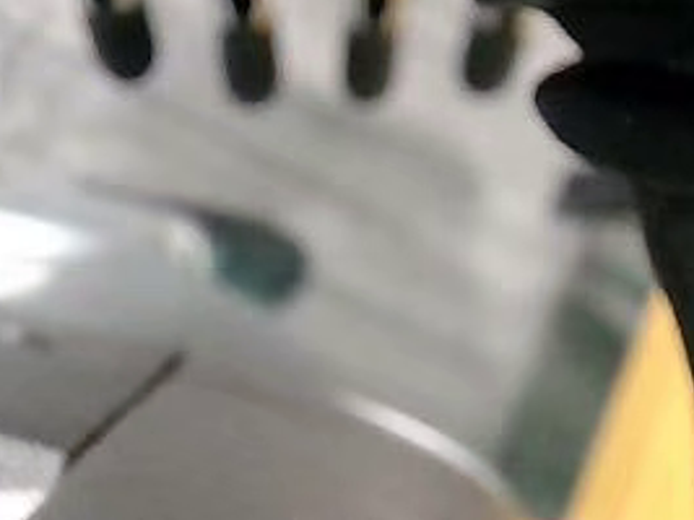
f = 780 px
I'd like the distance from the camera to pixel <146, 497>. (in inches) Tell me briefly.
2.8 inches, roughly.
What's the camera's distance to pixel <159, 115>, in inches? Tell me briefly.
Looks like 20.4 inches.
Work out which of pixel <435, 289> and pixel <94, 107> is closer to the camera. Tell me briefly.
Pixel <94, 107>.
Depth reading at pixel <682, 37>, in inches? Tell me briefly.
2.7 inches, roughly.
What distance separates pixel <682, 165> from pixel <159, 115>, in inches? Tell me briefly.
Estimated: 18.9 inches.
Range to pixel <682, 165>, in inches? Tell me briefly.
Approximately 2.8 inches.
